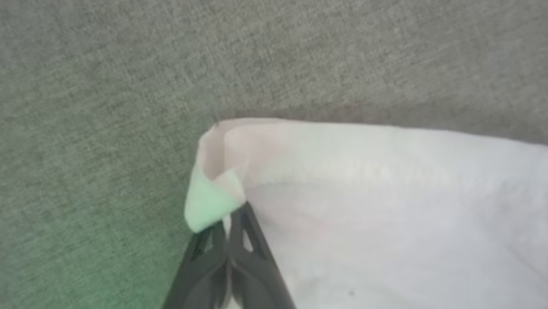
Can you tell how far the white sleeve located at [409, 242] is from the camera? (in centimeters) Estimated at 10.7 centimeters.
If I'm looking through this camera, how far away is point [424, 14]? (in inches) Point [424, 14] sits about 4.0 inches away.
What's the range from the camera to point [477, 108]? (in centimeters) Approximately 11.1 centimeters.
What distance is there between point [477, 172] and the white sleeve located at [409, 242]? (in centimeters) They're about 2.9 centimeters apart.
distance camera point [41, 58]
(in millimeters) Approximately 83 millimeters.
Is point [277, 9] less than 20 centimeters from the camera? yes
